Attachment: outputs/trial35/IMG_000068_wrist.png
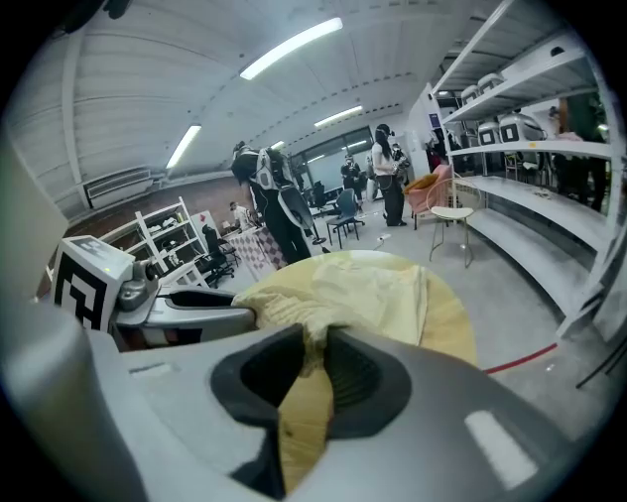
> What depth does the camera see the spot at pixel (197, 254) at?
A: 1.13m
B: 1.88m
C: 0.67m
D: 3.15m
D
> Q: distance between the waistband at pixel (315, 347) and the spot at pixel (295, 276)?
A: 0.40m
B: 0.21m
A
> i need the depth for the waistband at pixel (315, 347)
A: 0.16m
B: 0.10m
B
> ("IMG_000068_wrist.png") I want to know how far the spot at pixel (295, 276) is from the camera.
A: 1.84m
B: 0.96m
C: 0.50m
C
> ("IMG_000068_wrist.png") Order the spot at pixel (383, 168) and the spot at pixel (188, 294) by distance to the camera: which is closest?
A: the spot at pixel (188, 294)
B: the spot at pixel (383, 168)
A
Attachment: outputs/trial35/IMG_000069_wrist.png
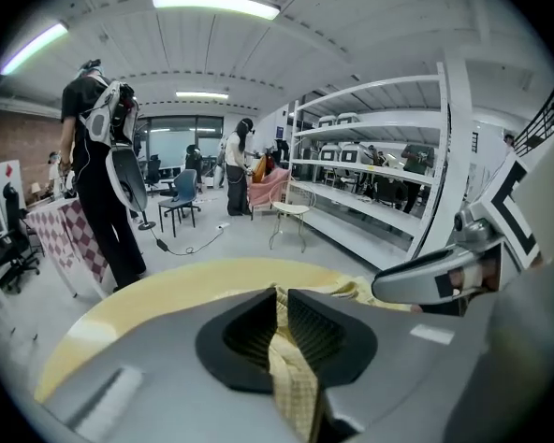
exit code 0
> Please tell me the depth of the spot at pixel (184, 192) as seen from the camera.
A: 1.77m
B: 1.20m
A
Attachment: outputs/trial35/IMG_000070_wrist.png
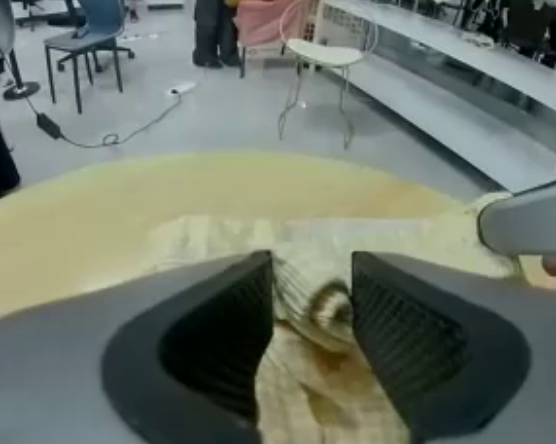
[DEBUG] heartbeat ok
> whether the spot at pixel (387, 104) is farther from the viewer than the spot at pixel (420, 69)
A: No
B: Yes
A
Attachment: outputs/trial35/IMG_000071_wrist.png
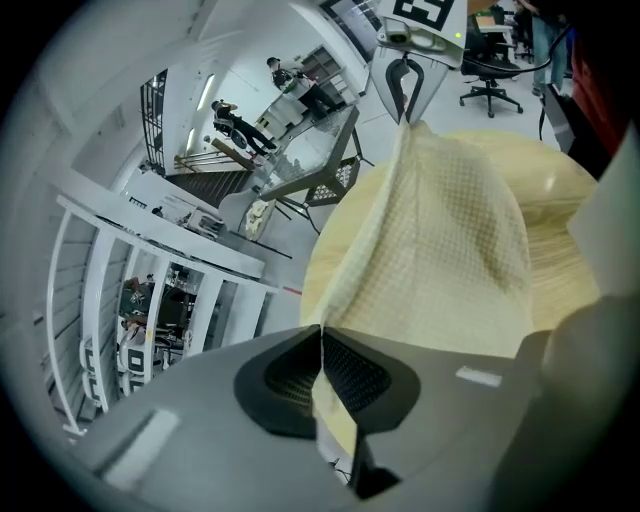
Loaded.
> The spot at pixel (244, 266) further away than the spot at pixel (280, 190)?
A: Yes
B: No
A
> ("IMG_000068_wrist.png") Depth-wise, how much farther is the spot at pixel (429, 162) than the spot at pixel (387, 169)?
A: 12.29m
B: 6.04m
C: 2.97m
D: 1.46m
D
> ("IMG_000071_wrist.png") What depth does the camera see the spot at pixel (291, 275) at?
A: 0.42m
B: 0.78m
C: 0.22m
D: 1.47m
D
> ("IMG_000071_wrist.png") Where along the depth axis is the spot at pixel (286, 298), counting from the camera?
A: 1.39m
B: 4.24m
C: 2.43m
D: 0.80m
A
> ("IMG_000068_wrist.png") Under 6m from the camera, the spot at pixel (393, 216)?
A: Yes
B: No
A
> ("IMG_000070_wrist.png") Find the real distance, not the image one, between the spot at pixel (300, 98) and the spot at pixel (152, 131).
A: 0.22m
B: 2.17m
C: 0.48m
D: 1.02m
D
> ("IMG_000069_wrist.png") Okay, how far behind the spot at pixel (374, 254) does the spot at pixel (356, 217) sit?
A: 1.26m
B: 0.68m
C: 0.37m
B
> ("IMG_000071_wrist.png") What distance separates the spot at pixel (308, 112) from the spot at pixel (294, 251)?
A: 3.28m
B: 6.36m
A
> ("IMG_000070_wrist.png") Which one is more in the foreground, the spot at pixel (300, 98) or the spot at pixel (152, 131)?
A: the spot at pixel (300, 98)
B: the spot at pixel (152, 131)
B
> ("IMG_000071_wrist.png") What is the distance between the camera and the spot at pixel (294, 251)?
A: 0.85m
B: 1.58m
B
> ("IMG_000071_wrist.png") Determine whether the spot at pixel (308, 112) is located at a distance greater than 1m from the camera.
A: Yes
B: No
A
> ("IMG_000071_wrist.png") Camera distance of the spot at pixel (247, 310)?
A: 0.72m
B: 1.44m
B
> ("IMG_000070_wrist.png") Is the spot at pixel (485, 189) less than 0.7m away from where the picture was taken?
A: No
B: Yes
A
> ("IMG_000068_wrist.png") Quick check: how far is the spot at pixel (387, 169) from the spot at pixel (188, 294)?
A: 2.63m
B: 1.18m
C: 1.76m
A
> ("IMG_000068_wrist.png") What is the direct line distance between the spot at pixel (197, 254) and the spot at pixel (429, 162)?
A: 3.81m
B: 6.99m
B
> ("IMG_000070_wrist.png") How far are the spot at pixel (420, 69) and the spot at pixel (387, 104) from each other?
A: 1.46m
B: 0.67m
B
